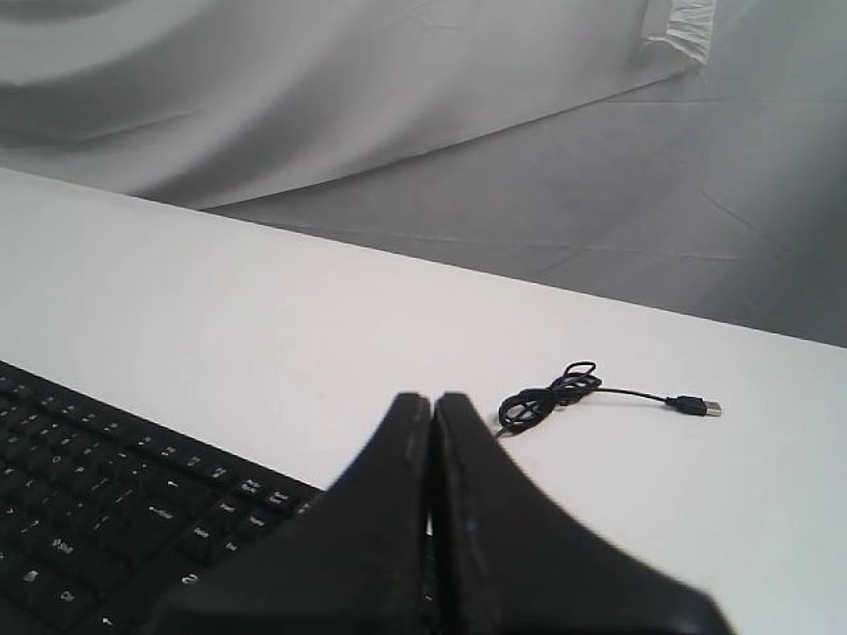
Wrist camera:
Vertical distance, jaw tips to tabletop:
0.197 metres.
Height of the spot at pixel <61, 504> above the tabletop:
0.019 metres.
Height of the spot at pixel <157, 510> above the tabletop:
0.018 metres.
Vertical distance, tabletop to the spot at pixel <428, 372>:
0.000 metres.
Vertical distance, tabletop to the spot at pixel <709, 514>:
0.000 metres.
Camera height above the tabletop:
0.281 metres.
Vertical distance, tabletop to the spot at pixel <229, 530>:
0.015 metres.
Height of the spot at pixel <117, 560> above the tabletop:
0.020 metres.
